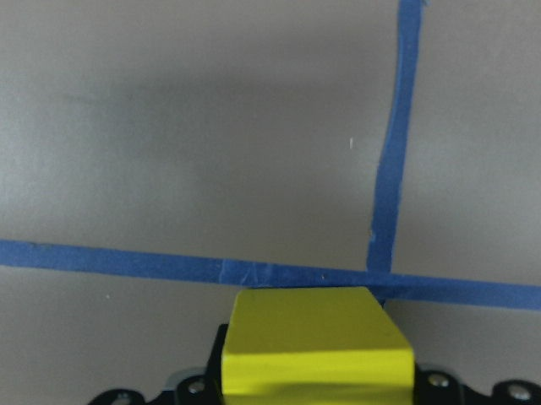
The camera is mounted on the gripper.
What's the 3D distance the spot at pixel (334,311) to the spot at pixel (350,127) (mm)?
71 mm
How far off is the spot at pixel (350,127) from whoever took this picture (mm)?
156 mm
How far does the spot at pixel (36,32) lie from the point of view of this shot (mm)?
148 mm
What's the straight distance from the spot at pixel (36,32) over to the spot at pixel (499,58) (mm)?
182 mm
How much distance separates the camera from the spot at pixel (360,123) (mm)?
156 mm
